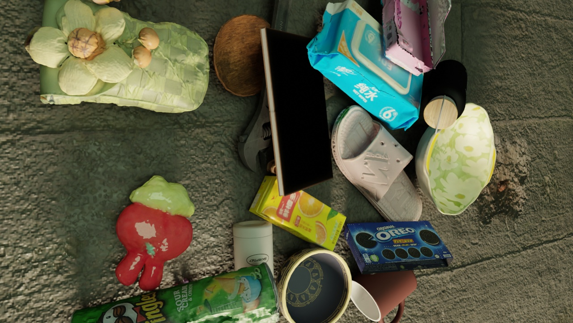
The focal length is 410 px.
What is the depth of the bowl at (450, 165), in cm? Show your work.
Edge pixels: (466, 104), (466, 209)
True size parallel to the image plane ≈ 18.0 cm
Size in pixels = 209 − 104 = 105 px
Distance from the camera = focal length × true size ÷ size in pixels = 410 × 18.0 ÷ 105 = 70.3 cm
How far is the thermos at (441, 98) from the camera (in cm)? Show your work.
Edge pixels: (446, 60), (441, 129)
True size parallel to the image plane ≈ 10.6 cm
Size in pixels = √((446 − 441)² + (129 − 60)²) = 69 px
Distance from the camera = focal length × true size ÷ size in pixels = 410 × 10.6 ÷ 69 = 63.0 cm
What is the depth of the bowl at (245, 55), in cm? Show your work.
Edge pixels: (244, 14), (235, 95)
True size parallel to the image plane ≈ 10.6 cm
Size in pixels = √((244 − 235)² + (95 − 14)²) = 81 px
Distance from the camera = focal length × true size ÷ size in pixels = 410 × 10.6 ÷ 81 = 53.7 cm
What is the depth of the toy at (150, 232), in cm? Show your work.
Edge pixels: (179, 183), (125, 285)
True size parallel to the image plane ≈ 13.7 cm
Size in pixels = √((179 − 125)² + (285 − 183)²) = 115 px
Distance from the camera = focal length × true size ÷ size in pixels = 410 × 13.7 ÷ 115 = 48.8 cm
